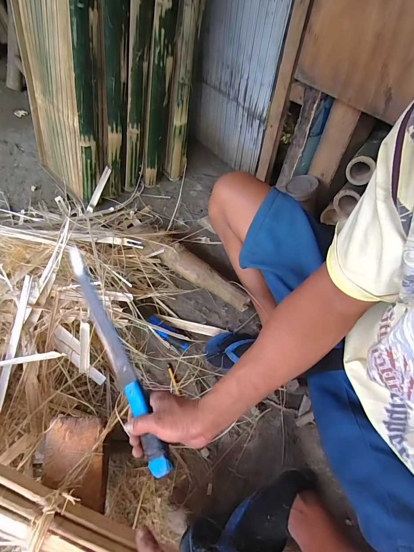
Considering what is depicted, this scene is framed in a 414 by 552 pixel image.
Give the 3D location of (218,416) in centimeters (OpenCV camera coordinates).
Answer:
(1.5, 18.3, 36.0)

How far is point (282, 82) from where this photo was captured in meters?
0.88

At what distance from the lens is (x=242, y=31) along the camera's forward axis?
1012 mm

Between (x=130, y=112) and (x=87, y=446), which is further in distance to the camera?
(x=130, y=112)

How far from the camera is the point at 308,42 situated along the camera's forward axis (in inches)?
27.92

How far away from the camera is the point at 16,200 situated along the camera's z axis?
1106 mm

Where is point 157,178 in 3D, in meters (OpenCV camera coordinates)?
(-0.205, -0.401, 1.145)

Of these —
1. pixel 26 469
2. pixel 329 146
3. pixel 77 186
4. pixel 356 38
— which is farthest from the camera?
pixel 77 186

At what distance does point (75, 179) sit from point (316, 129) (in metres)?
0.84

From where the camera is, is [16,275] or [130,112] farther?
[130,112]

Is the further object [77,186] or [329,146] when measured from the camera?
[77,186]

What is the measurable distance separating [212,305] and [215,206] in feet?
1.11

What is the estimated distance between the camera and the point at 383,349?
28.1 centimetres

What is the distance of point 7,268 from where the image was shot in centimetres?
72.3

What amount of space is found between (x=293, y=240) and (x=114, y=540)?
1.747 feet

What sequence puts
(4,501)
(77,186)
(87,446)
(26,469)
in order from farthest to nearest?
1. (77,186)
2. (26,469)
3. (87,446)
4. (4,501)

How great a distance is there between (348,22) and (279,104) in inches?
12.87

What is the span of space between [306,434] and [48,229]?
2.965 ft

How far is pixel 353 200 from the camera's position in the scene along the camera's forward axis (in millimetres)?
874

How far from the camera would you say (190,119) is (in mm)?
1282

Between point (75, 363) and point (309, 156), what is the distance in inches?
36.96

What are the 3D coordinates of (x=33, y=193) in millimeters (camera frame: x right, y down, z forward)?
(-714, -337, 1137)

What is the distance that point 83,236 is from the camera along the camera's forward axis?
0.80 m
